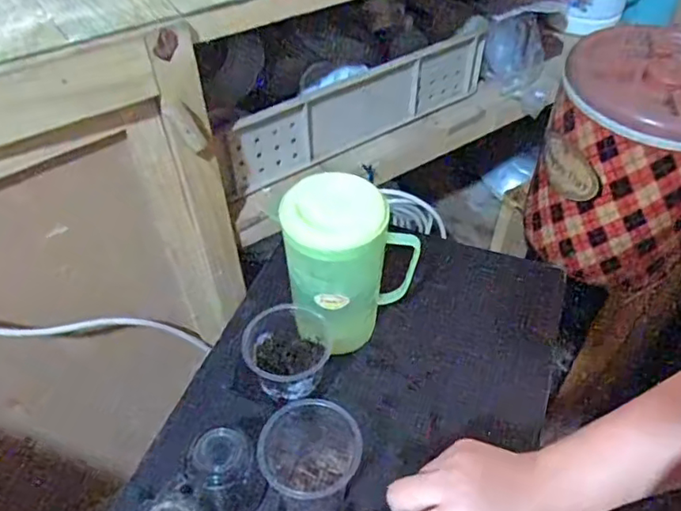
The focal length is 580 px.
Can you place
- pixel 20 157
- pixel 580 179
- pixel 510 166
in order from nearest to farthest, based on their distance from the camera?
pixel 20 157, pixel 580 179, pixel 510 166

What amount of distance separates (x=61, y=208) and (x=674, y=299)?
90.3 centimetres

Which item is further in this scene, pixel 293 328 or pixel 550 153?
pixel 550 153

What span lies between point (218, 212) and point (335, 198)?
304 millimetres

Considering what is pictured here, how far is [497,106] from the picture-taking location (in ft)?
3.647

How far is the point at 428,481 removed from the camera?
0.383 meters

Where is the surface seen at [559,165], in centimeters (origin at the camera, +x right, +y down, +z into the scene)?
(32.6, -13.4, 84.9)

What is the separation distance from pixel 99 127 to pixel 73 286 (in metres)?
0.238

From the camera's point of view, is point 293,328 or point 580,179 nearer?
point 293,328

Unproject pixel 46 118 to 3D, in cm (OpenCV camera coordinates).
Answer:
(-32.3, -15.1, 65.2)

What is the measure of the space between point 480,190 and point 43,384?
1154 mm

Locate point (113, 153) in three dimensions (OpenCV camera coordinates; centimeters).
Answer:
(-27.9, -12.6, 72.7)

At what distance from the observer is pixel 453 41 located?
3.326 ft

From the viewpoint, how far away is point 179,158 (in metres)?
0.762

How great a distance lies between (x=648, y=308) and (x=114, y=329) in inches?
32.80

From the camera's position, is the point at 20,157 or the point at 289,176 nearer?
the point at 20,157

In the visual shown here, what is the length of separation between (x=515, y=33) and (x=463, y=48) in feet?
0.507

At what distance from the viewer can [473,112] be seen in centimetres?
110.3

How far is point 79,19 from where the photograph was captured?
63.8cm

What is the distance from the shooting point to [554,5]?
1.173m

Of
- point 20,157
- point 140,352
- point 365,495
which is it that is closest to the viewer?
point 365,495

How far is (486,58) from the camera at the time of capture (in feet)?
3.553

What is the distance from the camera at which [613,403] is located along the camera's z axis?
39.32 inches
